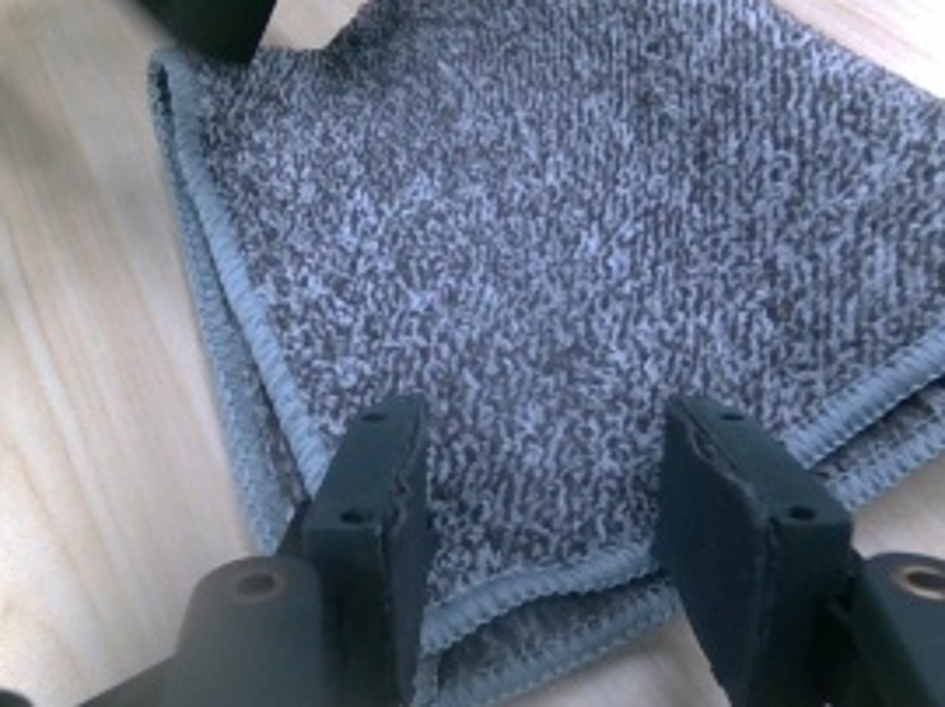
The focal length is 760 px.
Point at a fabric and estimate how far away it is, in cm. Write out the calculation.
Position in the image: (561, 208)
Endpoints: (232, 444), (872, 67)
Size in pixels = sqrt((872 - 232)^2 + (444 - 67)^2) = 743 px
Physical size ≈ 12.1 cm
Depth = focal length * physical size / size in pixels = 760 * 12.1 / 743 = 12.4 cm
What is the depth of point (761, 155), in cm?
12.4
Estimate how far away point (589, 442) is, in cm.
10.1
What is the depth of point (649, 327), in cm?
11.2
